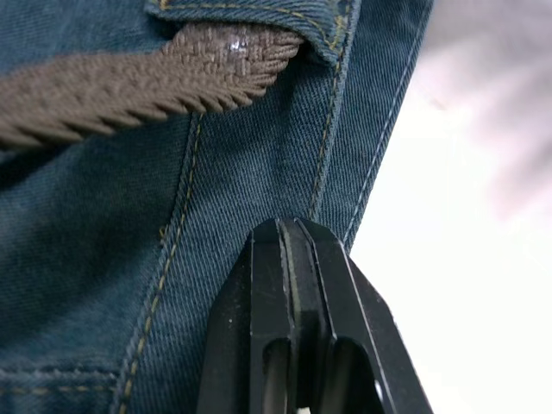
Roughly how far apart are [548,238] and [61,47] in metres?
0.17

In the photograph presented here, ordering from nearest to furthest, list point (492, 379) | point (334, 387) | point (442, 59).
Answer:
1. point (334, 387)
2. point (492, 379)
3. point (442, 59)

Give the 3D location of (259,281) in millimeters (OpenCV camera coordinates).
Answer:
(-3, 14, 63)

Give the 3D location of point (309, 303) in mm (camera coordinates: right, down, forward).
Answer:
(6, 17, 61)

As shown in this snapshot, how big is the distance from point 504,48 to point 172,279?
6.18 inches

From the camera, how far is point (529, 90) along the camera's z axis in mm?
137

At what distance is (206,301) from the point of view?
8.5 centimetres

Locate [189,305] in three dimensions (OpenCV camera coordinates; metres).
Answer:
(-0.021, 0.025, 0.083)

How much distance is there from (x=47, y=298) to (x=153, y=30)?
7.4cm

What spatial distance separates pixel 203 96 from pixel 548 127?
0.14 m

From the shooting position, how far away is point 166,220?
0.09m

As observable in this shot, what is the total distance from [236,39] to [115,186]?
0.157ft

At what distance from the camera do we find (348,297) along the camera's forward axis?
6.1 centimetres

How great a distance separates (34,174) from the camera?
0.08 metres

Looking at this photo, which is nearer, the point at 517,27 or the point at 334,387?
the point at 334,387

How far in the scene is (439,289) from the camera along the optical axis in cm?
11.0

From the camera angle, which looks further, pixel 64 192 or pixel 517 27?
pixel 517 27

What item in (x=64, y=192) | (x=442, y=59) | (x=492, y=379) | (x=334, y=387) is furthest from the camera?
(x=442, y=59)

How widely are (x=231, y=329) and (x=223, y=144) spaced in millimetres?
57

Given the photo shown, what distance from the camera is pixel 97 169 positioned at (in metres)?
0.08

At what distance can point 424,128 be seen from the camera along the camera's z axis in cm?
12.1

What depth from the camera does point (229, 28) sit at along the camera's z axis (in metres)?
0.09

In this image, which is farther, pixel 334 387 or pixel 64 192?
pixel 64 192
